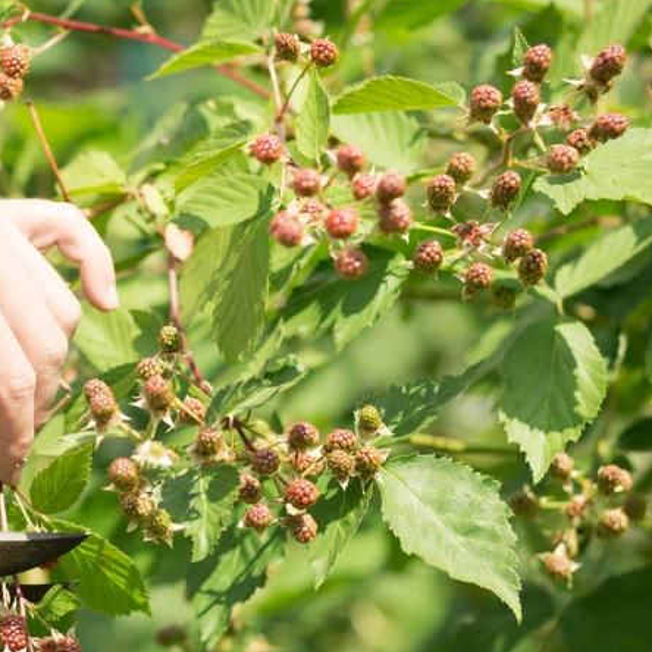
sensor-to-green leaf located at (453,522) distance:
491 millimetres
spatial distance the green leaf located at (453,522) to pixel (589,134):
134 millimetres
depth order pixel (589,134) vs pixel (288,291) - farther:
pixel (288,291)
pixel (592,137) z-depth:
492 millimetres
